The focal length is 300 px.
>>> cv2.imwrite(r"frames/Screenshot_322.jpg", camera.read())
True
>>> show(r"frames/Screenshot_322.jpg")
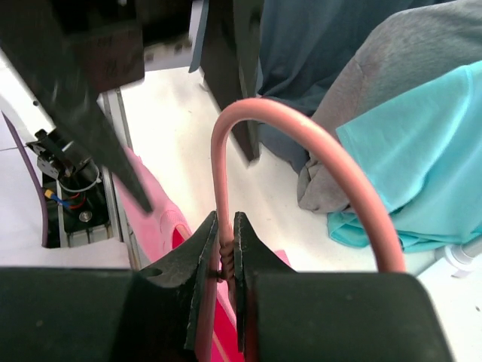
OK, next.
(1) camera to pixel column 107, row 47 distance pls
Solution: Around 14.3 centimetres
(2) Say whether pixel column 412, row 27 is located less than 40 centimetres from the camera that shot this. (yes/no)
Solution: Yes
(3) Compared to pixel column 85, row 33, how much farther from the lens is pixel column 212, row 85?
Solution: Around 5.9 centimetres
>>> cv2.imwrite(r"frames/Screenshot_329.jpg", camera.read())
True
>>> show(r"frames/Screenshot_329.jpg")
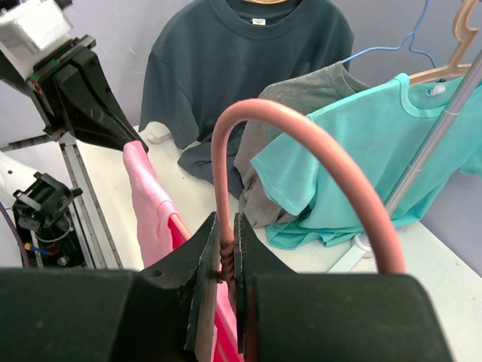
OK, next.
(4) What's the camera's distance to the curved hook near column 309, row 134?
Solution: Around 6.3 centimetres
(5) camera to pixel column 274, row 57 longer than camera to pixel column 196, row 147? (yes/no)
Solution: No
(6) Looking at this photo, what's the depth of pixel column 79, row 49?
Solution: Around 27.7 centimetres
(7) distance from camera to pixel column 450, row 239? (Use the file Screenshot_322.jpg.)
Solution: Around 49.7 centimetres
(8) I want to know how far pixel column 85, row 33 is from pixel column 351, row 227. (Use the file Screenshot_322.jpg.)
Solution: Around 50.5 centimetres
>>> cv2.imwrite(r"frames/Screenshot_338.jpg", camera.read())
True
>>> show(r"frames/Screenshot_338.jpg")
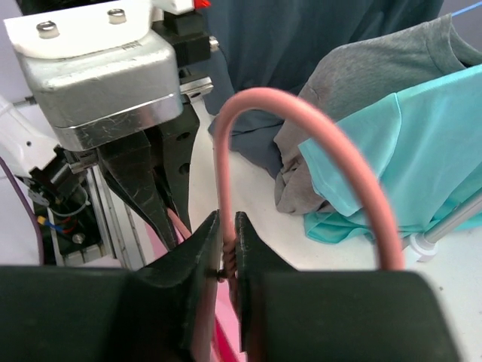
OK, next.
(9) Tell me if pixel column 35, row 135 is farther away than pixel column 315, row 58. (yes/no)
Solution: No
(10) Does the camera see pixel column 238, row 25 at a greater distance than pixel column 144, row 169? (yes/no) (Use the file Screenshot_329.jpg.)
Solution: Yes
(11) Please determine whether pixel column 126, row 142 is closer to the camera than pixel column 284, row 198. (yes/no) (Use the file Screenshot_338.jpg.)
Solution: Yes
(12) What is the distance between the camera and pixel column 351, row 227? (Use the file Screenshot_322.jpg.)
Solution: Around 53.2 centimetres
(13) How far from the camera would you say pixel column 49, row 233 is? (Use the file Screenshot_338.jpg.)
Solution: Around 52.2 centimetres
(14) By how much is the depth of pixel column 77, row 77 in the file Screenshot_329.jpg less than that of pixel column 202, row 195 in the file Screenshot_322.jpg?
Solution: 27.2 centimetres
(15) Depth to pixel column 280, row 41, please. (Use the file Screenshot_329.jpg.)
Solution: Around 61.7 centimetres
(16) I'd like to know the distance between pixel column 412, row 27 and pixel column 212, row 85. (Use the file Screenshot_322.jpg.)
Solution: Around 22.1 centimetres
